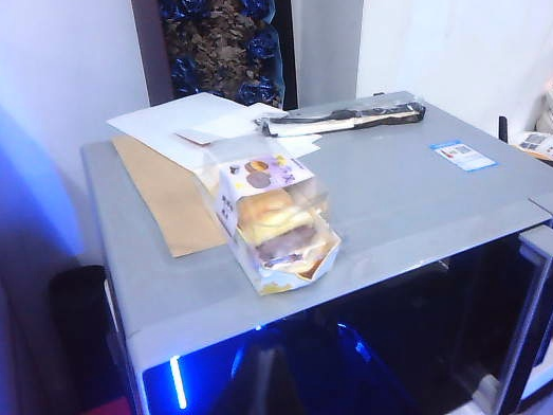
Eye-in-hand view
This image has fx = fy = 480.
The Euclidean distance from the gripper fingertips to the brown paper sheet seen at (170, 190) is 37 centimeters.
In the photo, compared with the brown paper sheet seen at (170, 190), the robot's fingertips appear lower.
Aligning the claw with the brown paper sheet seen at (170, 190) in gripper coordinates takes 13 centimeters to the left and 16 centimeters down.
